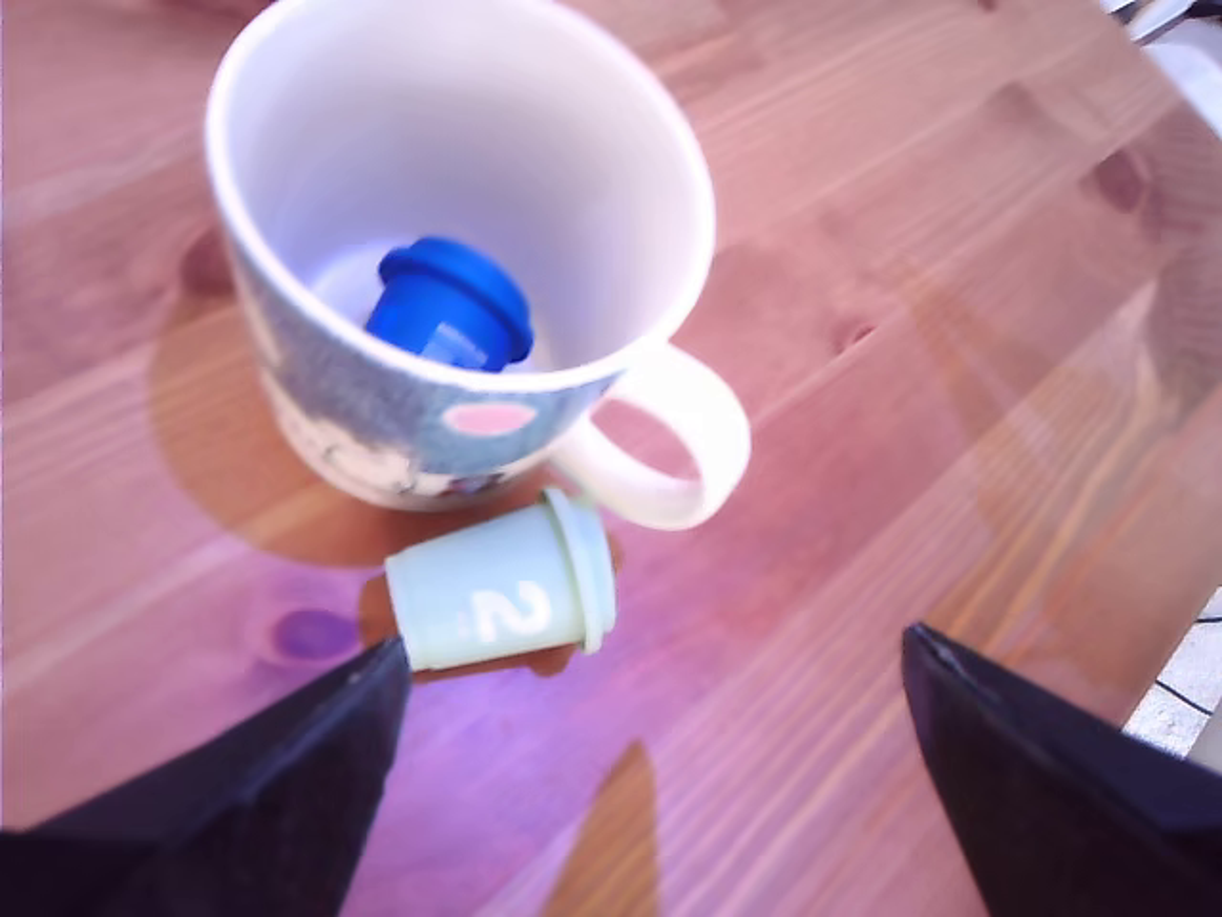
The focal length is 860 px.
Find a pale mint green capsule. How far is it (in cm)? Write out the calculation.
Position in the image: (506, 600)
Edge pixels: (392, 601), (610, 562)
Size in the image = √((610 - 392)² + (601 - 562)²) = 221 px
Physical size ≈ 4.4 cm
Depth = focal length × physical size / size in the image = 860 × 4.4 / 221 = 17.1 cm
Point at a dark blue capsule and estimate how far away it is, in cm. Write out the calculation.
Position in the image: (449, 308)
Edge pixels: (380, 280), (532, 330)
Size in the image = √((532 - 380)² + (330 - 280)²) = 160 px
Physical size ≈ 3.5 cm
Depth = focal length × physical size / size in the image = 860 × 3.5 / 160 = 18.8 cm
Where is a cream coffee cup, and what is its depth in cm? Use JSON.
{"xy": [485, 153], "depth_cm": 18.6}
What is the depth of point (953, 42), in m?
0.34
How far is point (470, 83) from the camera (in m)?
0.17
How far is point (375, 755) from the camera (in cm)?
11.4
